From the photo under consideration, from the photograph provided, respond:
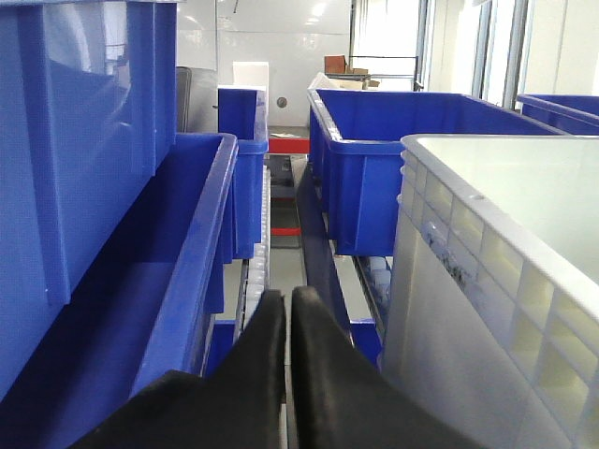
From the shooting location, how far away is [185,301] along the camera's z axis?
0.233 metres

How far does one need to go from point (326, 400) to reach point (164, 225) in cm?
51.8

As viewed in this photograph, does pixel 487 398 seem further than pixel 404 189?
No

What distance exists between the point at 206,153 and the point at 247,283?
169 millimetres

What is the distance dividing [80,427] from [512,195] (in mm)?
389

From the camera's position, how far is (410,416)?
0.217 feet

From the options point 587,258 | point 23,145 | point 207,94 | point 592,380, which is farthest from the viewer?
point 207,94

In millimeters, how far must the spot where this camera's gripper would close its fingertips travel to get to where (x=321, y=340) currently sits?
31

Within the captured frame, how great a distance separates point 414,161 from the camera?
1.105 feet

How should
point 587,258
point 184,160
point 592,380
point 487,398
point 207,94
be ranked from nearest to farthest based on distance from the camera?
point 592,380, point 487,398, point 587,258, point 184,160, point 207,94

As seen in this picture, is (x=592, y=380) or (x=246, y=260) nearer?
(x=592, y=380)

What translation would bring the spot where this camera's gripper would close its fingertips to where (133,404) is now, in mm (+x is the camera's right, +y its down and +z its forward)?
(-56, 43, 48)

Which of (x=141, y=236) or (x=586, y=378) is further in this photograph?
(x=141, y=236)

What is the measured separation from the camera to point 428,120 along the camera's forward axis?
100.9 cm

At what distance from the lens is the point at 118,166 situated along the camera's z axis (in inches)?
13.10

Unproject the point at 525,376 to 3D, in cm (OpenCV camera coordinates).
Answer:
(9.9, 7.2, 19.5)

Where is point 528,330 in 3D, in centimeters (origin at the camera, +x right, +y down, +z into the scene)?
(9.9, 5.2, 19.1)

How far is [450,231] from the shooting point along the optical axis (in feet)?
0.878

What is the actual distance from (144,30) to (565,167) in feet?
1.192

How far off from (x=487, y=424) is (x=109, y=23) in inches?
12.41

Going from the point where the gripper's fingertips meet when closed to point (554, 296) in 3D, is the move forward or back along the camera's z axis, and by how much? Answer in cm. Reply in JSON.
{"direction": "forward", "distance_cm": 4.9}

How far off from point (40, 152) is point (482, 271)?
0.697 ft

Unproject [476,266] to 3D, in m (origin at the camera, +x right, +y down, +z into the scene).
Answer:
(0.095, 0.031, 0.235)

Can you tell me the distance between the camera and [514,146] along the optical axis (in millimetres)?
374

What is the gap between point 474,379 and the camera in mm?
252

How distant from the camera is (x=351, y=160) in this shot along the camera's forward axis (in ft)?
1.933

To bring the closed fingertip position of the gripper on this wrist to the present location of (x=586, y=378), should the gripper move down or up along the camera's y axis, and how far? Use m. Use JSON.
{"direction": "down", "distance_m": 0.028}
